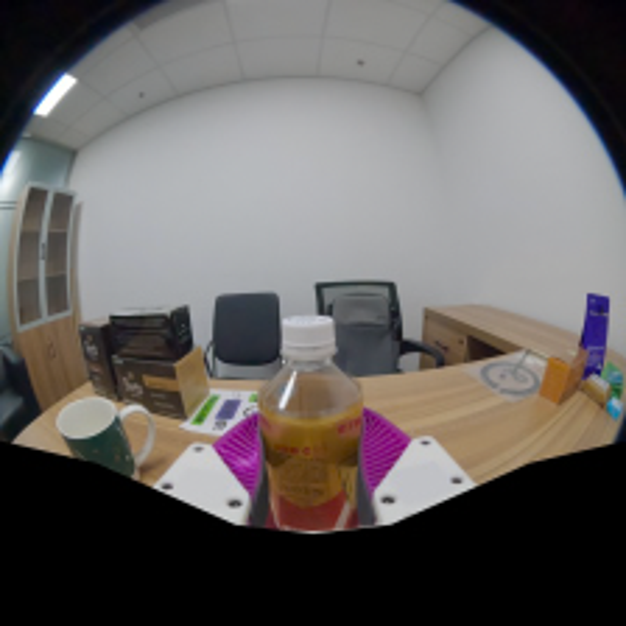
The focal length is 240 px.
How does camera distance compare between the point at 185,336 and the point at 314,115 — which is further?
the point at 314,115

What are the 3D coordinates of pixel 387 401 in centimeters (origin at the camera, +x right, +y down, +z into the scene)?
(12.5, 15.4, 38.8)

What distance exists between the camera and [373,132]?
1.42 metres

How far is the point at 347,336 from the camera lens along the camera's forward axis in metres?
1.09

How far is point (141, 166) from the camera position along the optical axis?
1273 mm

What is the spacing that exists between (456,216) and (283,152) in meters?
1.33

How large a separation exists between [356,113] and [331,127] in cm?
27.3

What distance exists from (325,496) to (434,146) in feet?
7.31

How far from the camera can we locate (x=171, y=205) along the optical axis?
4.525 ft

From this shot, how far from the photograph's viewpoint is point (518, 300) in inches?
38.58

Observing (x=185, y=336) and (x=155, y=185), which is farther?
(x=155, y=185)

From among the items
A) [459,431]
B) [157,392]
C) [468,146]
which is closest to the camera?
[459,431]

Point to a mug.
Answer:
[102,431]

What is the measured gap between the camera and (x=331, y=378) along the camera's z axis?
0.347 ft

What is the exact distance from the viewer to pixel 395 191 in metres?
1.51

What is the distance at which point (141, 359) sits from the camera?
0.30 meters

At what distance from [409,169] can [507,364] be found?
1603 mm

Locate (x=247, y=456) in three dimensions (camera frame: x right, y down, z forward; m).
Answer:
(-0.028, 0.061, 0.086)

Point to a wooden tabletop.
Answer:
(462,401)
